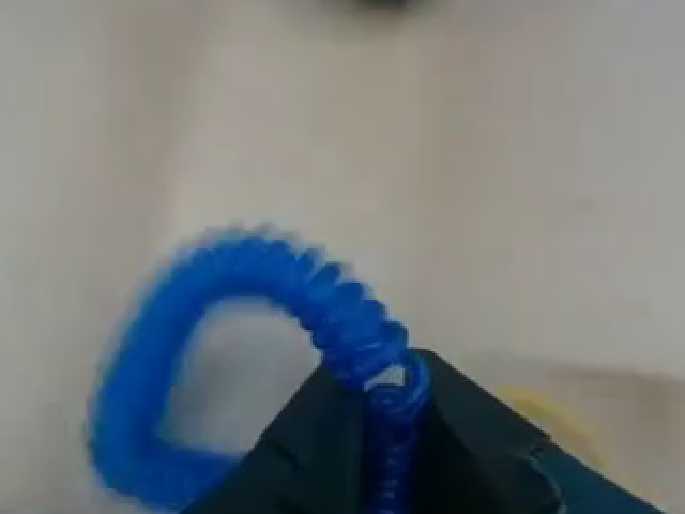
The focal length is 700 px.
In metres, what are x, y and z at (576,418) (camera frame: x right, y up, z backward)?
(0.038, -0.026, -0.113)

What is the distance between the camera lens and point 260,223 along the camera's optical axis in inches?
5.05

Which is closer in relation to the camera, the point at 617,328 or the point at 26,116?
the point at 617,328

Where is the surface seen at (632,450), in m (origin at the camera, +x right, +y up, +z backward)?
(0.046, -0.031, -0.111)

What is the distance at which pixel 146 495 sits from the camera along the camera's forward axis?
10.6 centimetres

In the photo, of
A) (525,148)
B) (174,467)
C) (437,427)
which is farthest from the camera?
(525,148)

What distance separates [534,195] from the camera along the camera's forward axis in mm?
127

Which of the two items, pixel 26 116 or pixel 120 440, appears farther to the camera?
pixel 26 116

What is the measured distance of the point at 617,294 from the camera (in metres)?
0.12

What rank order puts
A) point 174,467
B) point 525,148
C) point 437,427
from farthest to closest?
1. point 525,148
2. point 174,467
3. point 437,427

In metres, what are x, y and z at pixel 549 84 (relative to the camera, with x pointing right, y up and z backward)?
(0.039, 0.033, -0.134)

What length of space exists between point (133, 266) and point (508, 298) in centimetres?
6.8

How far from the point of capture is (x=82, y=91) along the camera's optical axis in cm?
14.1

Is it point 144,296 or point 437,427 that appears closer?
point 437,427

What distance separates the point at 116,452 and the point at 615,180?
0.10 meters

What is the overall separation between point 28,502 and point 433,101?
0.10 metres

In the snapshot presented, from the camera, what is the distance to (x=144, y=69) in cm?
14.2

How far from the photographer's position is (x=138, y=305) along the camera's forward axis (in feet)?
0.41

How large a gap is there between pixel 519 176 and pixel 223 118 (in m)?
0.06

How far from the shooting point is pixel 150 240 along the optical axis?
0.13 meters

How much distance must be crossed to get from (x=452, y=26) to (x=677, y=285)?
0.07 metres

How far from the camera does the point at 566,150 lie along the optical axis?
0.424 feet
